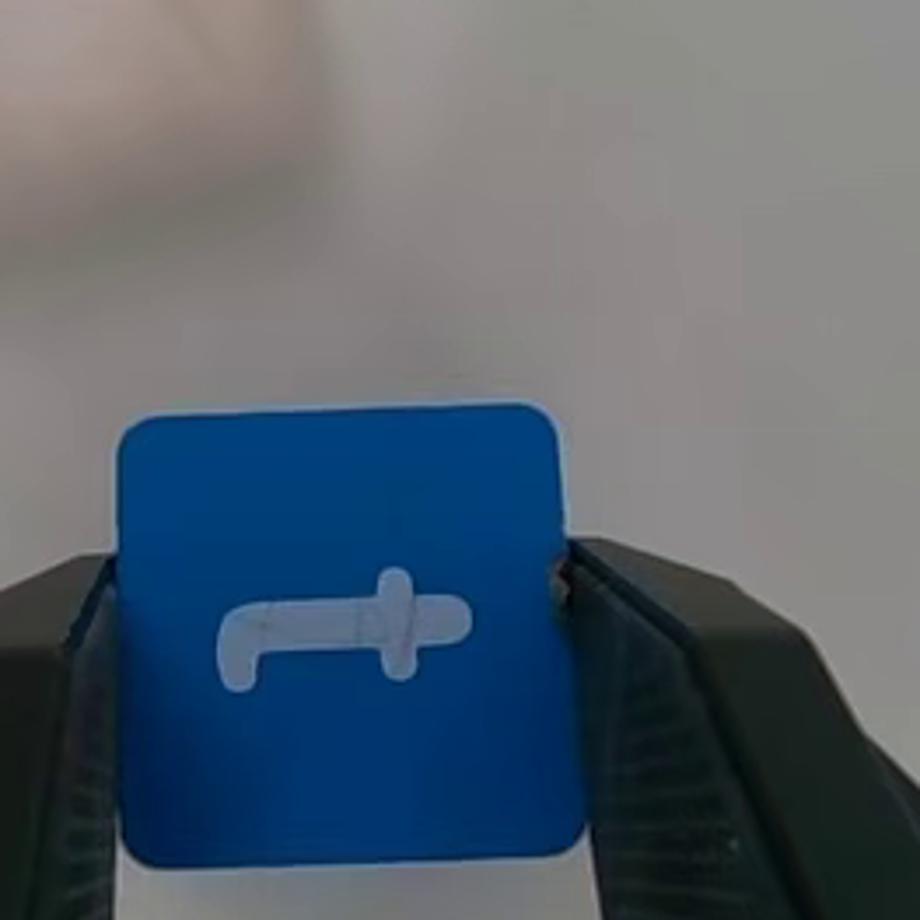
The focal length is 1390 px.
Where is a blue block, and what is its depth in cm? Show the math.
Pixel: (344, 655)
Endpoints: (338, 414), (354, 861)
Apparent size = √((354 - 338)² + (861 - 414)²) = 447 px
Actual size ≈ 3.1 cm
Depth = focal length × actual size / apparent size = 1390 × 3.1 / 447 = 9.6 cm
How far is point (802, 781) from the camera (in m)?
0.066
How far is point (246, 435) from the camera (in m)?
0.099
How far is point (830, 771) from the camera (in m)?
0.067
